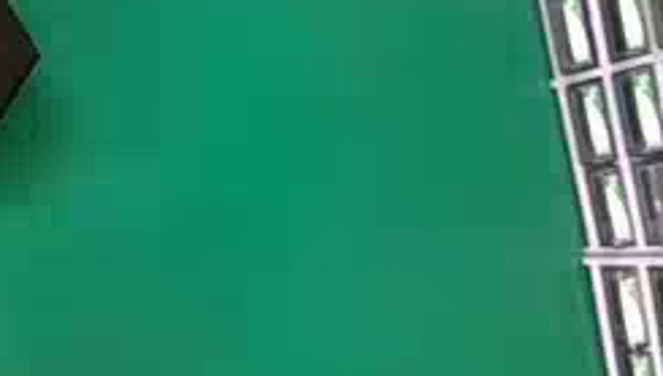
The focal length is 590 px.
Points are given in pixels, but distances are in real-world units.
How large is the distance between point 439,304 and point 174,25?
27.3cm

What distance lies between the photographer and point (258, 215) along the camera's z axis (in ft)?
1.201

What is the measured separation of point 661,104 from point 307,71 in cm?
29.3

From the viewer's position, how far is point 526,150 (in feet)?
1.709

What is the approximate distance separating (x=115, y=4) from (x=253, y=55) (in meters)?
0.087

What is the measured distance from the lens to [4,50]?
0.241 metres

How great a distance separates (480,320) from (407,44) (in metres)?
0.224

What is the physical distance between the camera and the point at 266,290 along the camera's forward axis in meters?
0.365

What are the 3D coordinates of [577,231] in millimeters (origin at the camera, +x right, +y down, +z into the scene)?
(228, 41, 553)

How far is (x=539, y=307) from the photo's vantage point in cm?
51.2

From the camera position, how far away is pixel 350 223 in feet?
1.329

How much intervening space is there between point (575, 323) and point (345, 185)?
0.918 ft

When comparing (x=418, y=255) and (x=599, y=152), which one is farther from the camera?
(x=599, y=152)

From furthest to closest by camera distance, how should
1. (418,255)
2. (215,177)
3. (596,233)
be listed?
(596,233)
(418,255)
(215,177)

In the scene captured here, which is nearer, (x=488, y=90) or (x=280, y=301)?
(x=280, y=301)

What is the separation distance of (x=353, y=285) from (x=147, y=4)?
8.75 inches

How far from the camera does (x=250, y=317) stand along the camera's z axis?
0.357 metres

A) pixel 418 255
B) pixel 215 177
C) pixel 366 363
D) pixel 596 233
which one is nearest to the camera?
pixel 215 177

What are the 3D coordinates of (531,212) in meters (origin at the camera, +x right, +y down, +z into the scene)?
(0.174, 0.022, 0.518)

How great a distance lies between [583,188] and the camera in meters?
0.547

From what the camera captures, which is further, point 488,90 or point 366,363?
point 488,90

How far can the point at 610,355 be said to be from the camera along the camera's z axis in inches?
21.55

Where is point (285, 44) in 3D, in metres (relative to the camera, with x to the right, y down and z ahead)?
(-0.031, -0.094, 0.387)
